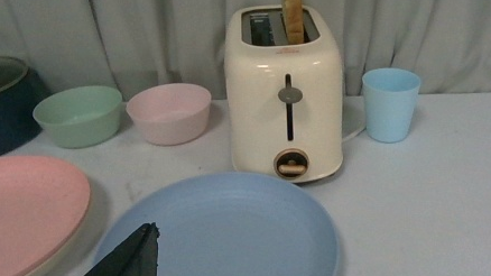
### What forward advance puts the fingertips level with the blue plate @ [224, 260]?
approximately 9.1in

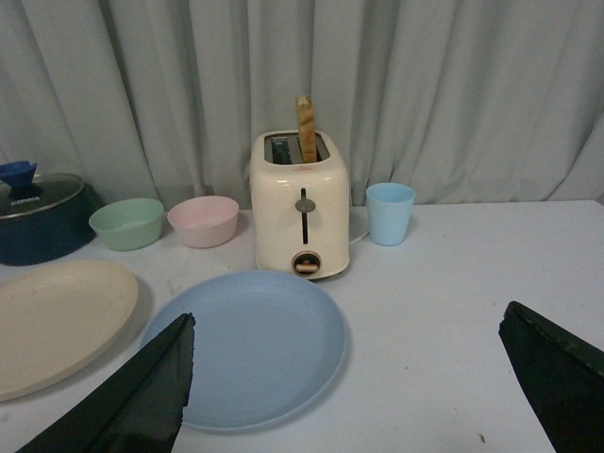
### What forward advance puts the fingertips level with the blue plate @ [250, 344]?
approximately 9.1in

